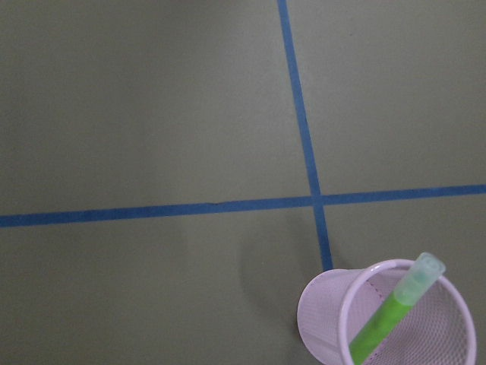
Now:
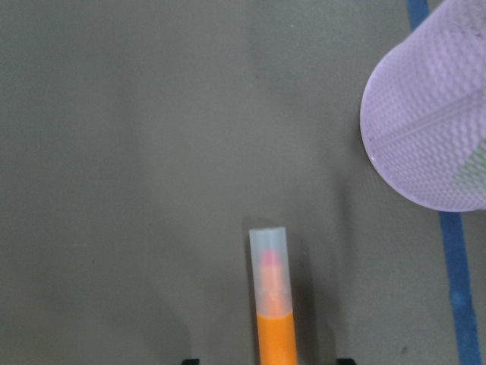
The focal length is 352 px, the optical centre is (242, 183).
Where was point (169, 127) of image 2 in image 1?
[190, 327]
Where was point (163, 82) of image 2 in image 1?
[188, 300]
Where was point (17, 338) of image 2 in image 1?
out of view
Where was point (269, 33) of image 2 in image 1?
[246, 275]
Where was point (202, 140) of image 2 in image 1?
[208, 335]
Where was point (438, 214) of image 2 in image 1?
out of view
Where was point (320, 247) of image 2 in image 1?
out of view
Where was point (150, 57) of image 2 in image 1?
[182, 286]
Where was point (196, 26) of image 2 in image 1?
[208, 269]
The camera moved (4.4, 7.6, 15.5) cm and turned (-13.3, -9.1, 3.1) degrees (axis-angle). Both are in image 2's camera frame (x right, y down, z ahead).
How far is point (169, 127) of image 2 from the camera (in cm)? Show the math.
Match in image 1: (190, 327)
Lens distortion: small
Without the rotation = (190, 327) rotated by (13.3, 9.1, -3.1) degrees = (253, 238)
Parallax in y = 238 - 127 = 111 px
Pixels from centre = 238 - 183 = 55 px
Depth = (focal length · move down - pixels from centre · move ahead) / parallax = (352 · 7.6 - 55 · 15.5) / 111 = (2675.2 - 852.5) / 111 = 1822.7 / 111 = 16.4 cm
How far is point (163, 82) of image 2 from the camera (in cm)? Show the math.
Match in image 1: (188, 300)
Lens distortion: small
Without the rotation = (188, 300) rotated by (13.3, 9.1, -3.1) degrees = (250, 215)
Parallax in y = 215 - 82 = 133 px
Pixels from centre = 215 - 183 = 32 px
Depth = (focal length · move down - pixels from centre · move ahead) / parallax = (352 · 7.6 - 32 · 15.5) / 133 = (2675.2 - 496) / 133 = 2179.2 / 133 = 16.4 cm
